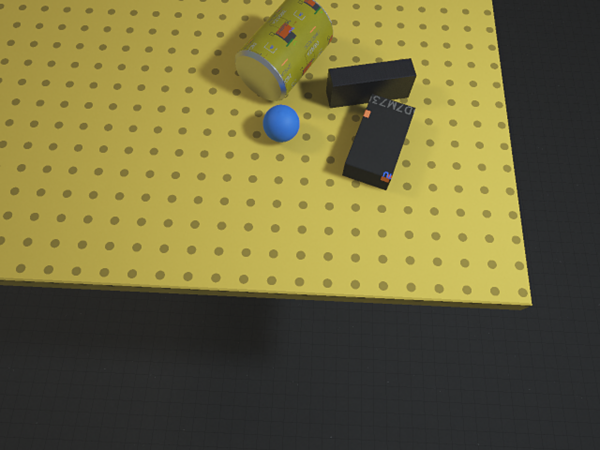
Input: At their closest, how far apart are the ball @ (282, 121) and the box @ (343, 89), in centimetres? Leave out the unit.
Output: 4.8
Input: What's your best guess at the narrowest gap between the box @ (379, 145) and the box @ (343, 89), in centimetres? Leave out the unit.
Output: 0.7
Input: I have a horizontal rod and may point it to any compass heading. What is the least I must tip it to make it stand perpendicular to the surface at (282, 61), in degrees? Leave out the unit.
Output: 51
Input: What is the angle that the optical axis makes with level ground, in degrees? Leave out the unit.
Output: 69
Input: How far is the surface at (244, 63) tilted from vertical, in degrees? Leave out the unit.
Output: 0
